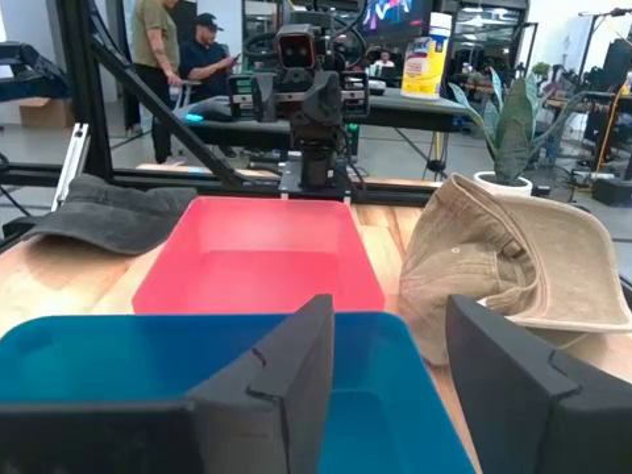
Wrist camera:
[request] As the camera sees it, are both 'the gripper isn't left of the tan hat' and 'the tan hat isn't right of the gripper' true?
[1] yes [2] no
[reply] 2
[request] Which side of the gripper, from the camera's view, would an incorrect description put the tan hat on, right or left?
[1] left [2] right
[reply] 1
